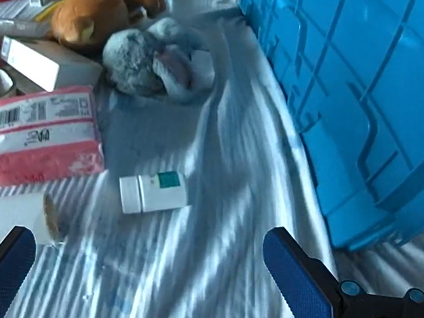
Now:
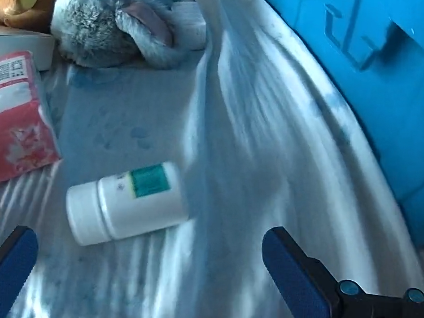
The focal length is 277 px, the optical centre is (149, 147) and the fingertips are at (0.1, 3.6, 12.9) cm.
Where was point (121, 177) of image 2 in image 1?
[152, 175]
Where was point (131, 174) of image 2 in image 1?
[158, 174]
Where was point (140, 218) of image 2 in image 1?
[160, 200]
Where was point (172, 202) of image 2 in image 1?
[179, 194]
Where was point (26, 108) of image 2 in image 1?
[91, 143]
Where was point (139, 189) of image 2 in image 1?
[162, 184]
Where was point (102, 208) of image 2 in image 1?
[141, 192]
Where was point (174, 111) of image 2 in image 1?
[184, 136]
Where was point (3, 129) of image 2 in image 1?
[72, 152]
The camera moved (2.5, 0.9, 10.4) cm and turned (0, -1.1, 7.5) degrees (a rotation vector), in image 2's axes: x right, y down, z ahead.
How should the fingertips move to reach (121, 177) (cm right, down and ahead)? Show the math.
Same point in image 1: (152, 175)
Lens distortion: small
Corrected for the turn = (152, 175) rotated by (0, 1.1, -7.5) degrees = (161, 174)
Shift in x = 161 − 121 = 40 px
Pixels from centre = 161 − 149 = 12 px
Depth = (focal length × move right − pixels from centre × move ahead) / shift = (277 × 2.5 − 12 × 10.4) / 40 = (692.5 − 124.8) / 40 = 567.7 / 40 = 14.2 cm
Right of the camera = (x − centre x) × depth / focal length = (121 − 149) × 14.2 / 277 = -1.4 cm
Down from the camera = (y − centre y) × depth / focal length = (177 − 147) × 14.2 / 277 = 1.5 cm
Offset = (right, down, depth) − fingertips = (-1.4, 1.5, 14.2) − (0.1, 3.6, 12.9) = (-1.5, -2.1, 1.3) cm
Between the fingers? no
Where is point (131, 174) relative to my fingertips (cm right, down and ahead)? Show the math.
Same point in image 1: (158, 174)
Lens distortion: small
Corrected for the turn = (158, 174) rotated by (0, 1.1, -7.5) degrees = (167, 172)
Shift in x = 167 − 131 = 36 px
Pixels from centre = 167 − 149 = 18 px
Depth = (focal length × move right − pixels from centre × move ahead) / shift = (277 × 2.5 − 18 × 10.4) / 36 = (692.5 − 187.2) / 36 = 505.3 / 36 = 14.0 cm
Right of the camera = (x − centre x) × depth / focal length = (131 − 149) × 14.0 / 277 = -0.9 cm
Down from the camera = (y − centre y) × depth / focal length = (174 − 147) × 14.0 / 277 = 1.4 cm
Offset = (right, down, depth) − fingertips = (-0.9, 1.4, 14.0) − (0.1, 3.6, 12.9) = (-1.0, -2.2, 1.1) cm
Between the fingers? no
